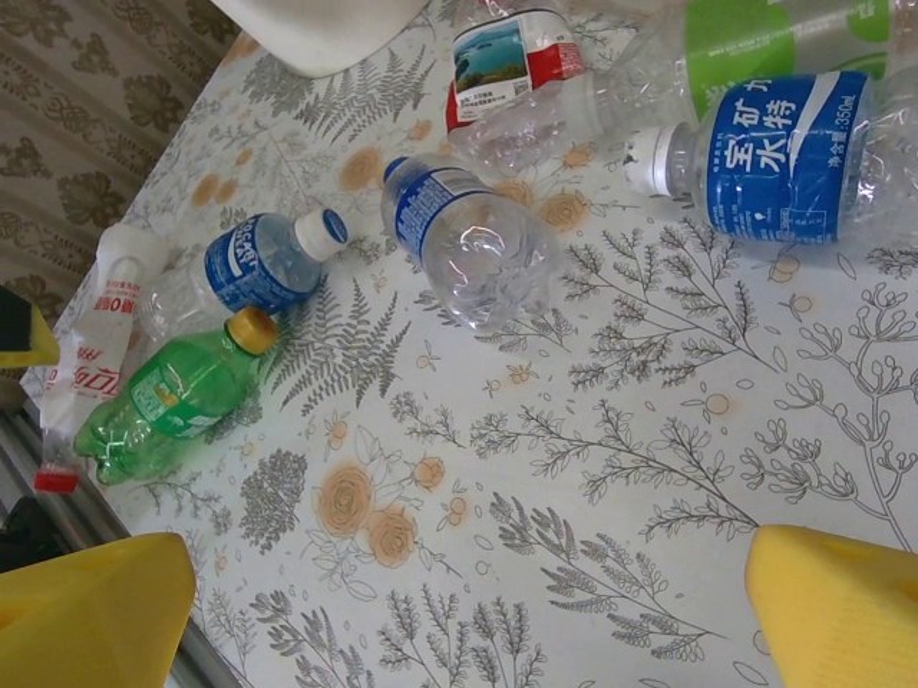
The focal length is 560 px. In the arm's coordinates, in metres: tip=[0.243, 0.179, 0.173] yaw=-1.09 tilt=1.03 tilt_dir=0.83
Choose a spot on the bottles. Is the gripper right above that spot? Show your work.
Bottles: at (474, 237)
Where the gripper would land: (674, 603)
Offset right in the image ≈ -0.045 m
Offset up in the image ≈ 0.151 m
Image right, in the arm's axes = (cos(yaw), sin(yaw)) = (cos(-1.09), sin(-1.09)) = (0.462, -0.887)
Image up, in the arm's axes = (-sin(yaw), cos(yaw)) = (0.887, 0.462)
Move = offset right * image right + offset up * image up = -0.045 * (0.462, -0.887) + 0.151 * (0.887, 0.462) = (0.113, 0.110) m
New position = tip + move = (0.243, 0.179) + (0.113, 0.110) = (0.356, 0.289) m
Distance to move = sqrt(0.113^2 + 0.110^2) = 0.158 m
Lined up (within 0.02 m)? 0.158 >= 0.02, so no
